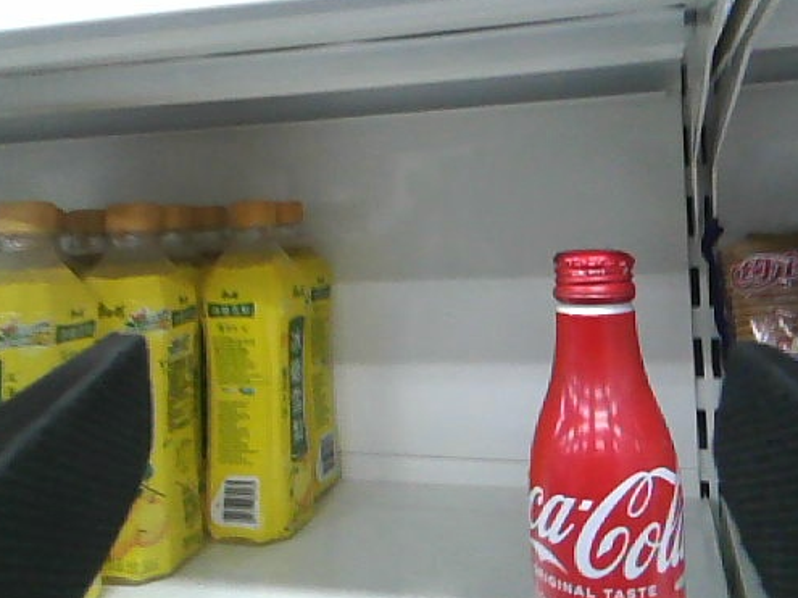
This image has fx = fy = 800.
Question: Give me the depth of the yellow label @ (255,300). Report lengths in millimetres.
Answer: The camera is separated from the yellow label @ (255,300) by 523 millimetres.

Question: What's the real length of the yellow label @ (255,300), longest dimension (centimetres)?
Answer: At its longest, the yellow label @ (255,300) measures roughly 18 centimetres.

